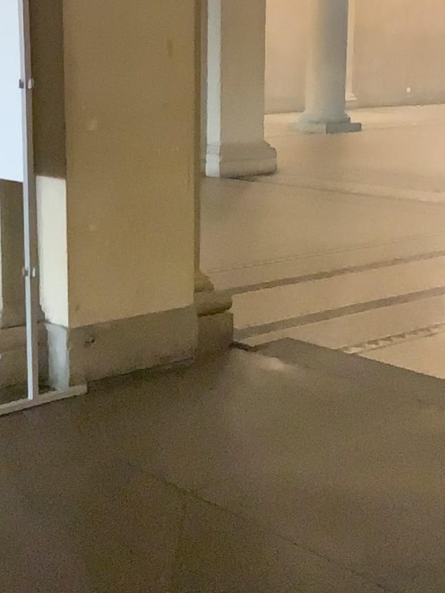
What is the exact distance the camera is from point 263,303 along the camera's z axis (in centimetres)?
486

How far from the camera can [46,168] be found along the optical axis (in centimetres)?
373

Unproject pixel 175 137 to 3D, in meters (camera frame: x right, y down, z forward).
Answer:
(-0.17, -0.57, 3.92)

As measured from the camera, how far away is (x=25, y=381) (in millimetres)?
3637

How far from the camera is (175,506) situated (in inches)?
112

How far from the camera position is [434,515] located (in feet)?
9.25

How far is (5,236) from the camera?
3.62m

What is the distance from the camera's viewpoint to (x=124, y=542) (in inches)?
104

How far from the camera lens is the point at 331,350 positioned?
4.24 metres

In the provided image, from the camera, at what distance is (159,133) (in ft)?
12.7
